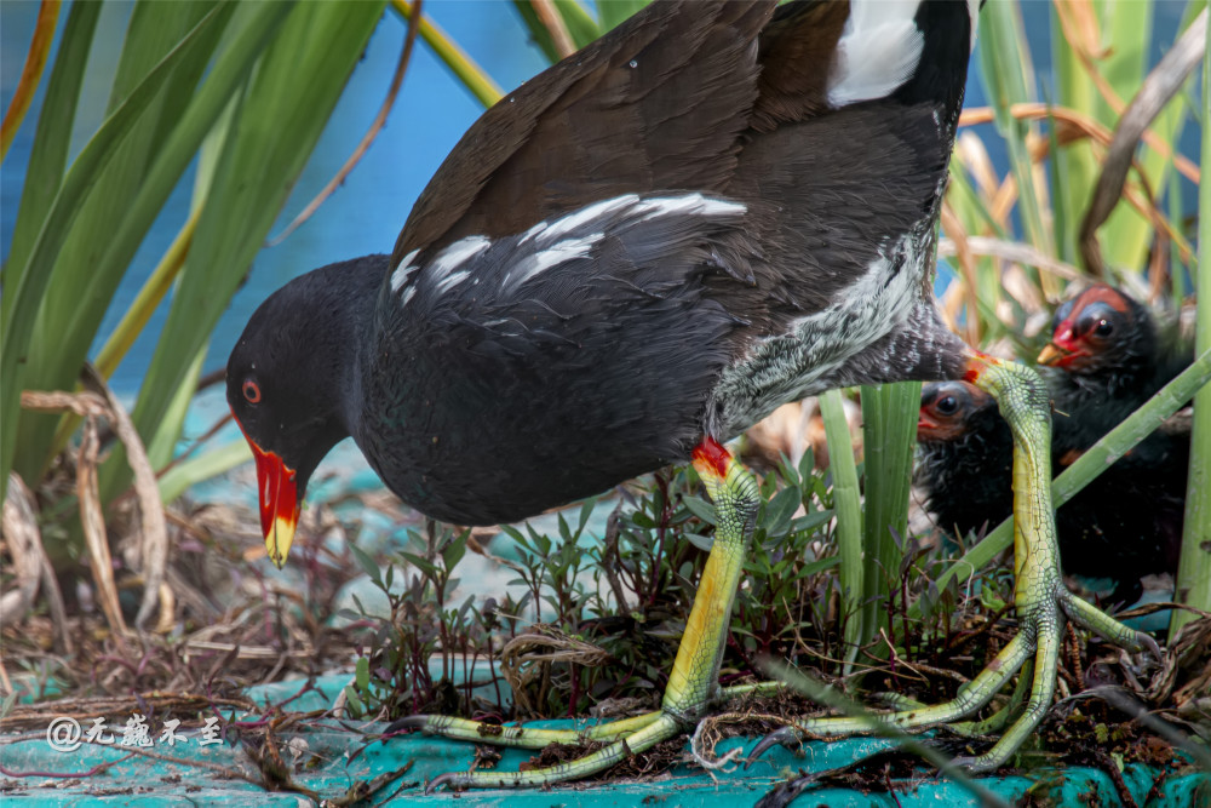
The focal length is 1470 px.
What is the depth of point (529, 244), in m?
0.28
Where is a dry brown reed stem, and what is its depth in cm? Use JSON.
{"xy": [91, 498], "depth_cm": 42.0}
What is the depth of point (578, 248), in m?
0.28
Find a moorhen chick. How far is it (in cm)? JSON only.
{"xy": [1082, 520], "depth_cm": 37.1}
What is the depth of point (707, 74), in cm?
27.4
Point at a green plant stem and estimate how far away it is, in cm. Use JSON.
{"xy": [847, 511], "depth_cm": 31.8}
